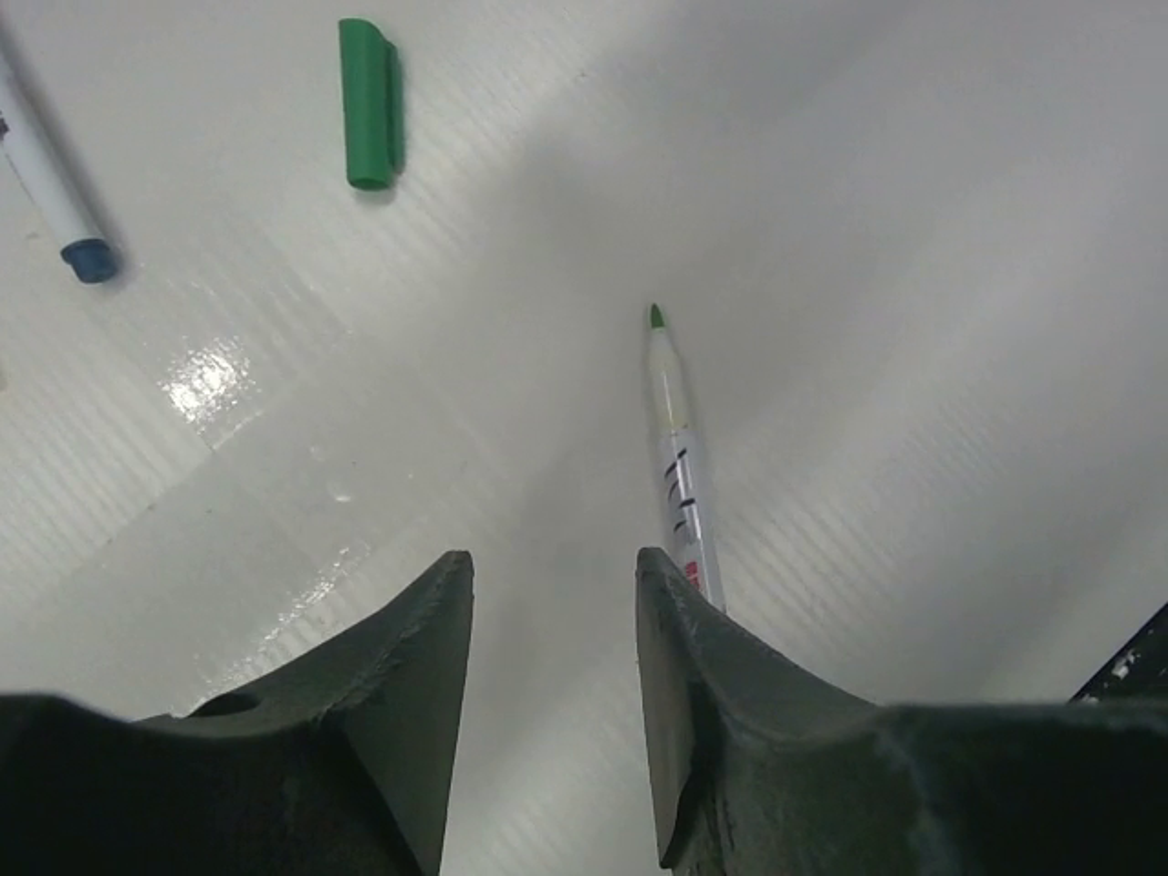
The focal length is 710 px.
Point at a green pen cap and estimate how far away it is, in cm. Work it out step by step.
Position in the image: (371, 64)
Edges: (344, 105), (403, 103)
Apparent size = √((403 - 344)² + (105 - 103)²) = 59 px
Physical size ≈ 1.6 cm
Distance = focal length × physical size / apparent size = 710 × 1.6 / 59 = 19.3 cm
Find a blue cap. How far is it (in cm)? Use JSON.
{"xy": [92, 260], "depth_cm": 17.7}
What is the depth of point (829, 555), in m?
0.198
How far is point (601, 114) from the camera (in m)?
0.196
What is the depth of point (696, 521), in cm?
19.0
